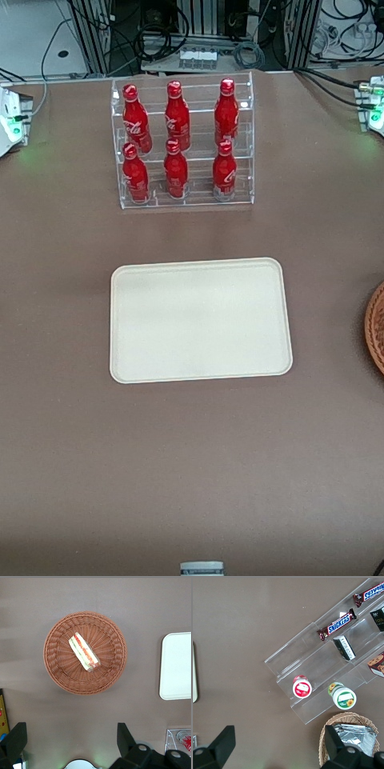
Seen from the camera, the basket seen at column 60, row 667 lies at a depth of 58.7 centimeters.
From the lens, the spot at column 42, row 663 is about 59.2 centimeters away.
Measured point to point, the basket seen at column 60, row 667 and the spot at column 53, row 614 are 19.7 centimeters apart.
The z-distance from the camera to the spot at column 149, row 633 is 59.1 centimeters.
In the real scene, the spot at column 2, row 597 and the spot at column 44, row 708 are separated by 44.8 centimeters, point to point.
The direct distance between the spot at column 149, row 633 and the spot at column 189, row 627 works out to 14.7 centimeters.
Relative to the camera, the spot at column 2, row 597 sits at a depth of 52.7 centimeters.
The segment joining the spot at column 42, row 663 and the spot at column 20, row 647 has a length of 10.1 centimeters.
